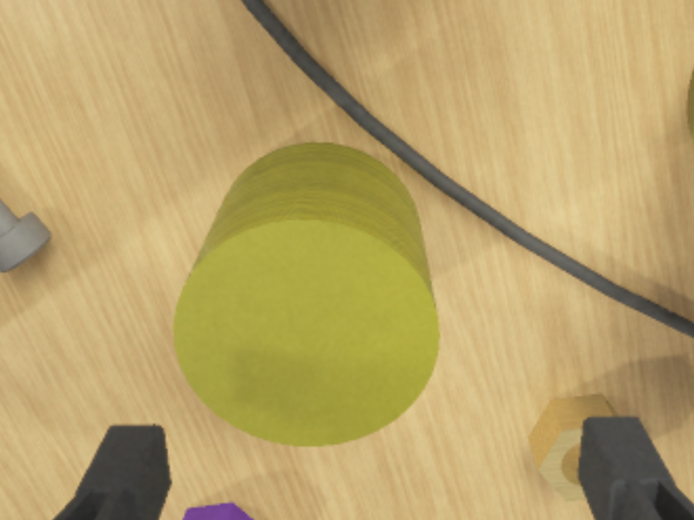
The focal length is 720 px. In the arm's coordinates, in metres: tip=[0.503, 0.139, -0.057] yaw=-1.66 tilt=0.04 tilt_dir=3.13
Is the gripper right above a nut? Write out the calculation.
Nut: pixel (562, 435)
Going straight down, the gripper lands at: (371, 353)
Error right in the image ≈ 0.052 m
Error up in the image ≈ -0.051 m
Image right, in the arm's axes = (cos(yaw), sin(yaw)) = (cos(-1.66), sin(-1.66)) = (-0.089, -0.996)
Image up, in the arm's axes = (-sin(yaw), cos(yaw)) = (0.996, -0.089)
Move = error right × image right + error up × image up = 0.052 × (-0.089, -0.996) + (-0.051) × (0.996, -0.089) = (-0.055, -0.047) m
Target = tip + move = (0.503, 0.139) + (-0.055, -0.047) = (0.448, 0.092) m
Length of the move = √((-0.055)² + (-0.047)²) = 0.072 m
Lined up (within 0.02 m)? 0.072 ≥ 0.02, so no
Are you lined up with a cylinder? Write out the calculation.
Cylinder: pixel (311, 300)
Going straight down, the gripper lands at: (371, 353)
Error right in the image ≈ -0.012 m
Error up in the image ≈ 0.013 m
Image right, in the arm's axes = (cos(yaw), sin(yaw)) = (cos(-1.66), sin(-1.66)) = (-0.089, -0.996)
Image up, in the arm's axes = (-sin(yaw), cos(yaw)) = (0.996, -0.089)
Move = error right × image right + error up × image up = -0.012 × (-0.089, -0.996) + 0.013 × (0.996, -0.089) = (0.014, 0.011) m
Target = tip + move = (0.503, 0.139) + (0.014, 0.011) = (0.517, 0.150) m
Length of the move = √(0.014² + 0.011²) = 0.018 m
Lined up (within 0.02 m)? 0.018 < 0.02, so yes
